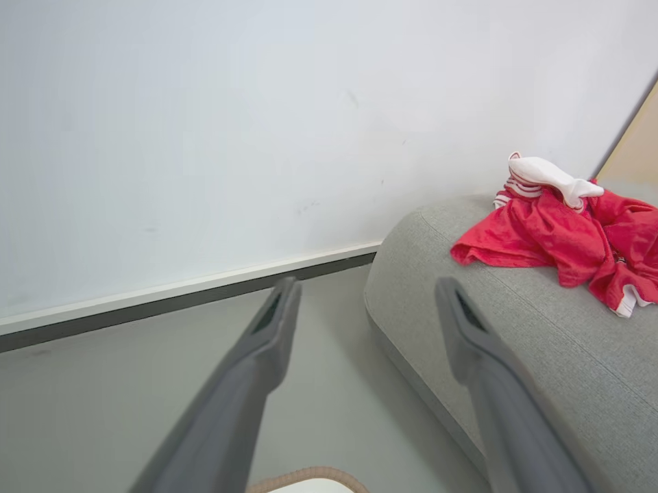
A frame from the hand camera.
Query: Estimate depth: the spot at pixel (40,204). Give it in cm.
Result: Around 49.0 cm
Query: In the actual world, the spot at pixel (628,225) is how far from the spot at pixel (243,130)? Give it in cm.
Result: Around 58.1 cm
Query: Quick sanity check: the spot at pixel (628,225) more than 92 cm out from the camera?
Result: No
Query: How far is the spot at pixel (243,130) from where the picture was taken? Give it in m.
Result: Around 0.573 m
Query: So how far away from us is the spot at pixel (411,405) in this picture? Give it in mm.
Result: Around 616 mm
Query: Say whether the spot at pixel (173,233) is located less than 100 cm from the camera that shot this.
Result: Yes
